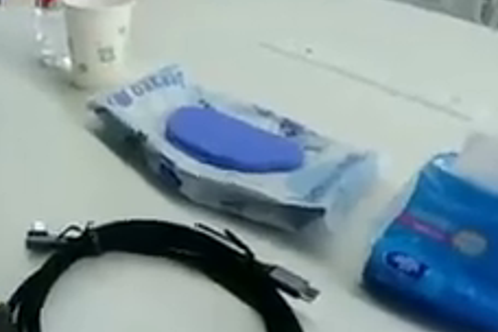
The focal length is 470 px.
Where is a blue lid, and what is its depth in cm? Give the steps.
Position in the image: (219, 140)
Endpoints: (169, 120), (296, 169)
Size in the image = √((296 - 169)² + (169 - 120)²) = 136 px
Physical size ≈ 10.1 cm
Distance from the camera = focal length × physical size / size in the image = 470 × 10.1 / 136 = 34.9 cm
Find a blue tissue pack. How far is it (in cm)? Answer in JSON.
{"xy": [477, 256], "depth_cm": 21.6}
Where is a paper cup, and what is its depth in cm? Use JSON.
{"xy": [97, 16], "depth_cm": 38.7}
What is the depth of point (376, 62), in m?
0.604
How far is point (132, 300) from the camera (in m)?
0.205
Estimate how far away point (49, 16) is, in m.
0.437
